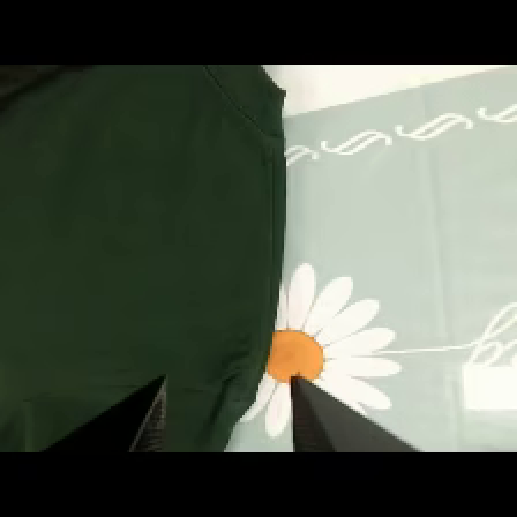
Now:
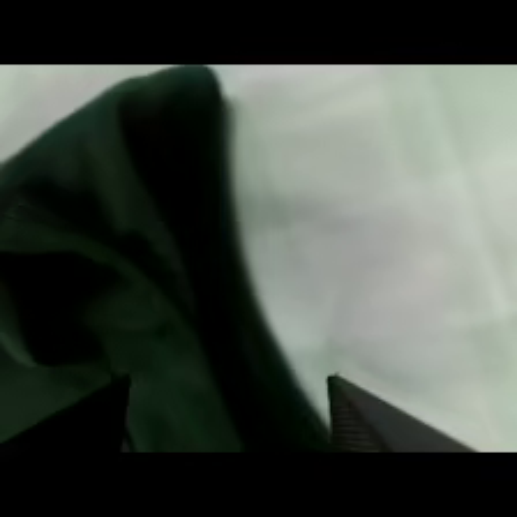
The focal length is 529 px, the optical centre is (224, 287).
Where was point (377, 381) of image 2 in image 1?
out of view
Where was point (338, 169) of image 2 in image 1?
out of view
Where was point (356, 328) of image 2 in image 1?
out of view
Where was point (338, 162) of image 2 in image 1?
out of view
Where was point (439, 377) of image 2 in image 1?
out of view
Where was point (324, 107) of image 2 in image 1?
out of view
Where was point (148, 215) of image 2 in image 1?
out of view
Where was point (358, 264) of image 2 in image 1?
out of view
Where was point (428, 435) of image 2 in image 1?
on the gripper
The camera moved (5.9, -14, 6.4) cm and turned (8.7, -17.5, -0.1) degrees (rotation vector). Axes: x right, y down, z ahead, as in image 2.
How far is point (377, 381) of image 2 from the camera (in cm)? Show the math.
Same point in image 1: out of view, so can't triangulate
Depth ≈ 18.0 cm
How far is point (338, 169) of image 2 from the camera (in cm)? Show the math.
Same point in image 1: out of view, so can't triangulate
Depth ≈ 16.6 cm
